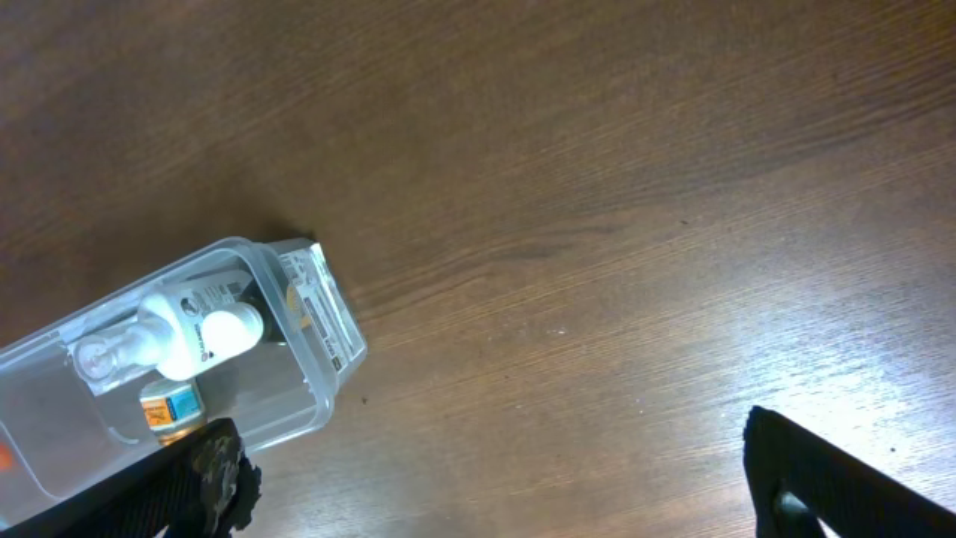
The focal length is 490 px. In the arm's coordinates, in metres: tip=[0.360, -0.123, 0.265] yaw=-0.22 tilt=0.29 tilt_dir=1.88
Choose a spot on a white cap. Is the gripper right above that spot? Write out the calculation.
White cap: pixel (233, 326)
Going straight down, the gripper lands at: (532, 249)
Error right in the picture ~ -0.170 m
Error up in the picture ~ -0.034 m
Picture right, in the arm's axes = (cos(yaw), sin(yaw)) = (cos(-0.22), sin(-0.22)) = (0.976, -0.218)
Picture up, in the arm's axes = (-sin(yaw), cos(yaw)) = (0.218, 0.976)
Move = error right * picture right + error up * picture up = -0.170 * (0.976, -0.218) + (-0.034) * (0.218, 0.976) = (-0.173, 0.004) m
Target = tip + move = (0.360, -0.123) + (-0.173, 0.004) = (0.187, -0.119) m
Length of the move = sqrt((-0.173)**2 + 0.004**2) = 0.173 m
Lined up (within 0.02 m)? 0.173 >= 0.02, so no
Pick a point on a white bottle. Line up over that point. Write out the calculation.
White bottle: pixel (165, 341)
Going straight down, the gripper lands at: (532, 249)
Error right in the picture ~ -0.223 m
Error up in the picture ~ -0.048 m
Picture right, in the arm's axes = (cos(yaw), sin(yaw)) = (cos(-0.22), sin(-0.22)) = (0.976, -0.218)
Picture up, in the arm's axes = (-sin(yaw), cos(yaw)) = (0.218, 0.976)
Move = error right * picture right + error up * picture up = -0.223 * (0.976, -0.218) + (-0.048) * (0.218, 0.976) = (-0.228, 0.002) m
Target = tip + move = (0.360, -0.123) + (-0.228, 0.002) = (0.132, -0.121) m
Length of the move = sqrt((-0.228)**2 + 0.002**2) = 0.228 m
Already lined up (within 0.02 m)? 0.228 >= 0.02, so no
